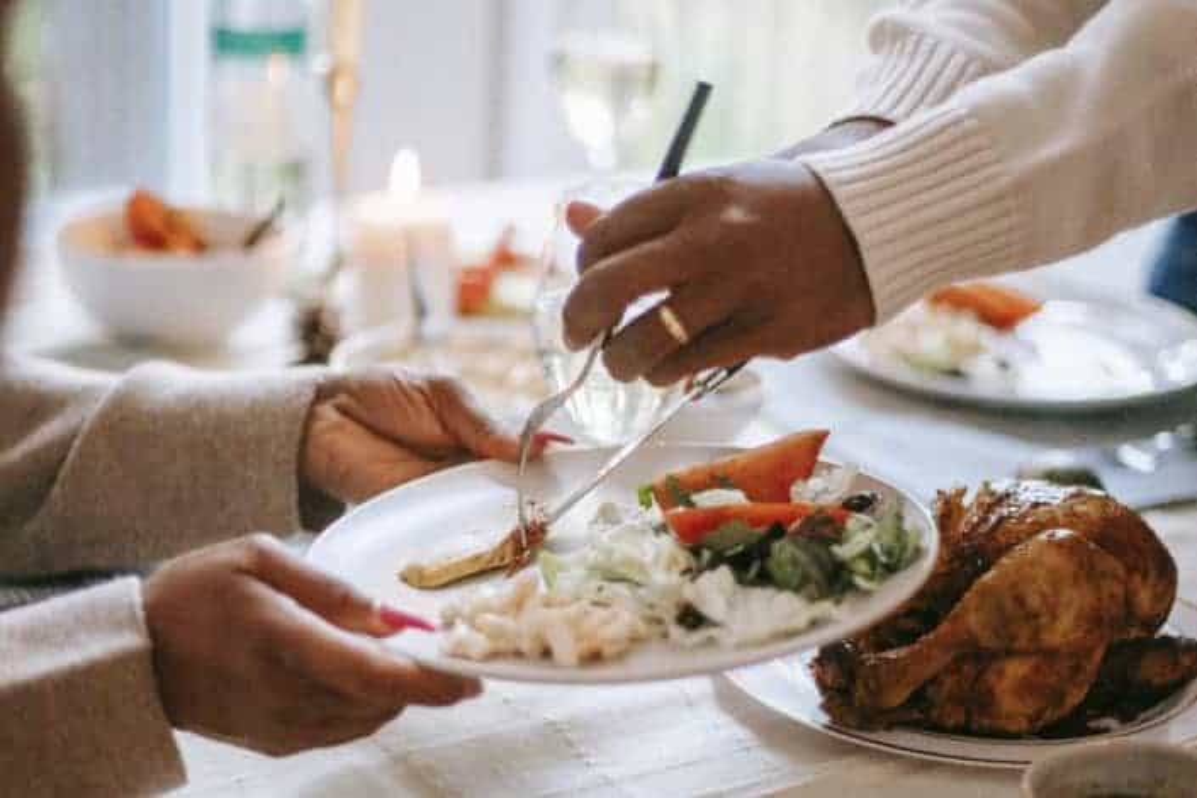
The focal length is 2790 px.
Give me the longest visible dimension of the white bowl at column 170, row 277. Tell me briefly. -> 0.14 metres or so.
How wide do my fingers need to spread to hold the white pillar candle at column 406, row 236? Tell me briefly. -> Looks like 0.07 metres.
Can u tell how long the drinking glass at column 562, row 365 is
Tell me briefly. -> I'd put the drinking glass at column 562, row 365 at 0.14 metres.
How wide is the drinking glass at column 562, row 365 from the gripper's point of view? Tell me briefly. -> My estimate is 0.07 metres.
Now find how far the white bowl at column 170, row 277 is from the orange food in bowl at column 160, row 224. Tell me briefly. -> Close to 0.07 metres.
